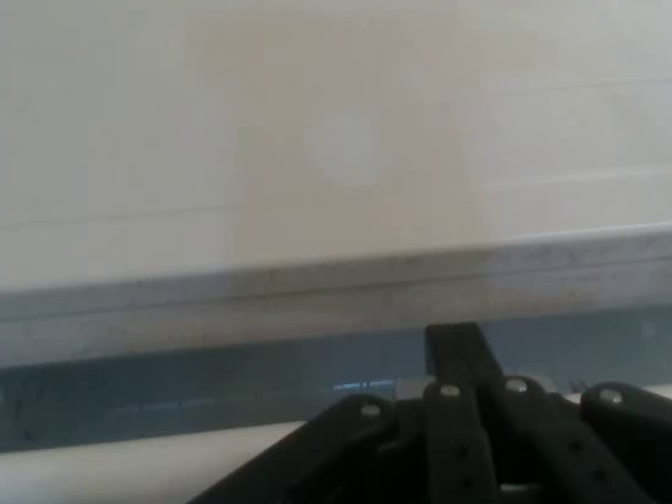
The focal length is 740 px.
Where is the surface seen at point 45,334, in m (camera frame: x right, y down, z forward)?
(-0.087, 0.025, 0.223)

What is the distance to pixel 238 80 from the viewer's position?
240 mm

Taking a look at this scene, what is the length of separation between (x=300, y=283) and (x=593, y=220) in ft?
0.284

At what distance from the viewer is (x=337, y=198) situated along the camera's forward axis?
218 mm

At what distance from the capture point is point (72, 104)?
9.21 inches

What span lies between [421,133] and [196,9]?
9.2 cm

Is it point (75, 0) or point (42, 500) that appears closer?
point (42, 500)

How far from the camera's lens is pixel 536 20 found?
0.254 m

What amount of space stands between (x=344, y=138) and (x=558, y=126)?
0.067m

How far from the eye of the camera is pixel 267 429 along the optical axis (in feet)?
0.666

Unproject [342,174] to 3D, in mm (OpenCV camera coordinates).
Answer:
(2, -24, 223)

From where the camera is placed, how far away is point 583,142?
9.02 inches

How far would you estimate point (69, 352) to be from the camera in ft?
0.764

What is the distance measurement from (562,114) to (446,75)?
39 mm

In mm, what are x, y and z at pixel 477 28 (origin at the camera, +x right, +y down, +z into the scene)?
(48, -76, 252)

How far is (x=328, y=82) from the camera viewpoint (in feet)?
0.787

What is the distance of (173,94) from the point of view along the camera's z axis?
23.6 centimetres

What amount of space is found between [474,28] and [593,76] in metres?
0.042

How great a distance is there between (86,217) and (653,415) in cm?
15.7
